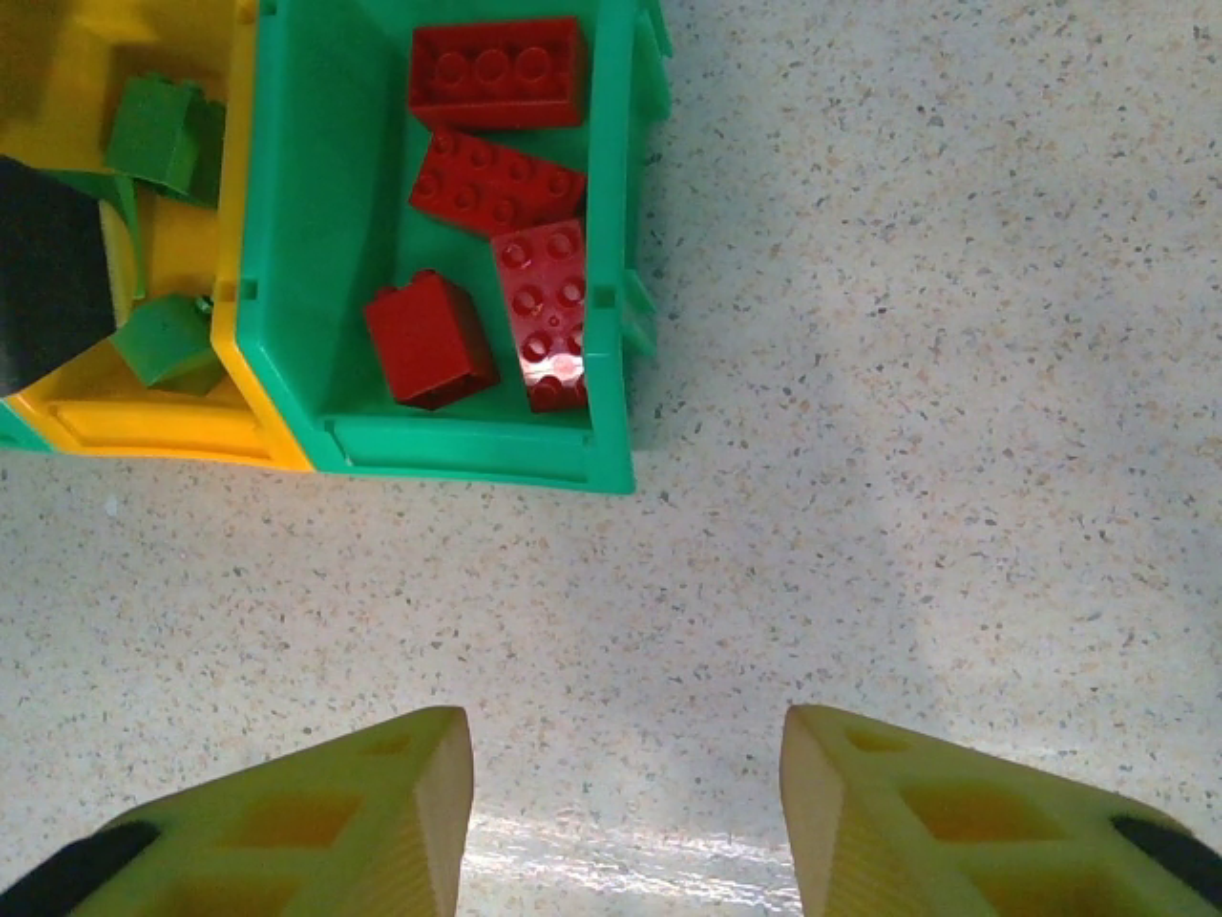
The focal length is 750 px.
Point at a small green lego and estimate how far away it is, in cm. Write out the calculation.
Location: (167, 138)
Opposite edges: (158, 188), (186, 83)
Apparent size = sqrt((186 - 158)^2 + (188 - 83)^2) = 109 px
Physical size: about 4.3 cm
Depth = focal length * physical size / apparent size = 750 * 4.3 / 109 = 29.6 cm
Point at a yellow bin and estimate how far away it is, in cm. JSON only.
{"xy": [69, 52], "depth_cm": 28.6}
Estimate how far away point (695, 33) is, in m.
0.282
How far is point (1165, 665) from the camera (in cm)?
24.3
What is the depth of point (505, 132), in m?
0.293
